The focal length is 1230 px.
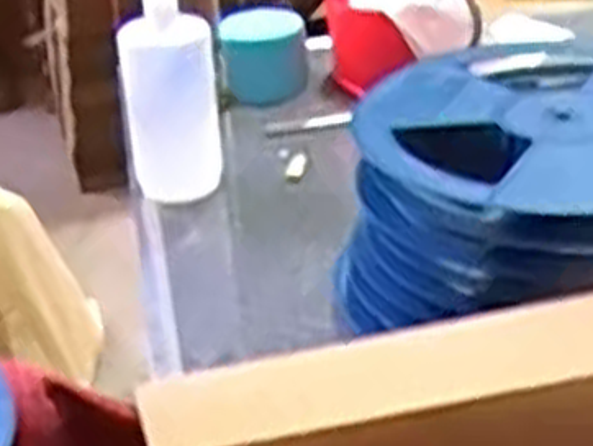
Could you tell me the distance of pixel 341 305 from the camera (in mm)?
1060

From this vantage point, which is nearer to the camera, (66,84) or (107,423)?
(107,423)

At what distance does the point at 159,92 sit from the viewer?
124.5 centimetres

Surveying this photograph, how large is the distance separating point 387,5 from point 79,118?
1.095 m

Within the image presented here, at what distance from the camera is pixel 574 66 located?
3.586 ft

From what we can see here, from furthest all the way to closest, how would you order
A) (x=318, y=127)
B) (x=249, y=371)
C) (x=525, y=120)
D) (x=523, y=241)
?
(x=318, y=127)
(x=525, y=120)
(x=523, y=241)
(x=249, y=371)

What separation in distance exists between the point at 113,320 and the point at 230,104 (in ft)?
2.311

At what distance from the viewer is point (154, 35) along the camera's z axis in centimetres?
123.2

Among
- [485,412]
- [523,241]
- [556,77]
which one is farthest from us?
[556,77]

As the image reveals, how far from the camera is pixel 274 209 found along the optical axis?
1352 millimetres

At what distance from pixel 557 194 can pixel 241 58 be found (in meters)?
0.676

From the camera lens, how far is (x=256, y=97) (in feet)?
5.013

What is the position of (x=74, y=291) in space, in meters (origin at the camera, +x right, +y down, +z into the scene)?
(-0.319, 0.098, 1.757)

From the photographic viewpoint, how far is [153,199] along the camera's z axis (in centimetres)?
125.2

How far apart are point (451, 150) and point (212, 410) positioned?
348 mm

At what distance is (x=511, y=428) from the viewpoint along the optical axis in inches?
24.07

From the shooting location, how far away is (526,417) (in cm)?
60.9

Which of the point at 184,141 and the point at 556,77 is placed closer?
the point at 556,77

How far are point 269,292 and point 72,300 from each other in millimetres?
729

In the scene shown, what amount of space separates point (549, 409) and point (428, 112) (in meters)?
0.416

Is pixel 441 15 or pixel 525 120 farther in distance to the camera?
pixel 441 15

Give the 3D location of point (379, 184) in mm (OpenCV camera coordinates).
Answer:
(68, -32, 1022)

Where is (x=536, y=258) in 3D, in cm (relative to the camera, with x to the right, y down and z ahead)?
(17.2, 2.5, 89.8)
